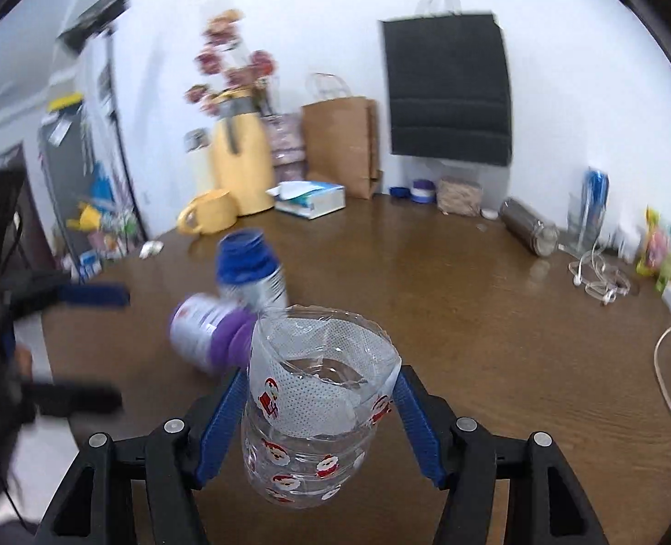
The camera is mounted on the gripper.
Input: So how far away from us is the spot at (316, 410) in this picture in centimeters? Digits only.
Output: 8.7
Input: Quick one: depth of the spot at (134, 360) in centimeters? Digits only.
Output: 24.7
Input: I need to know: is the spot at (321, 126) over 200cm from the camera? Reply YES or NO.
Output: NO
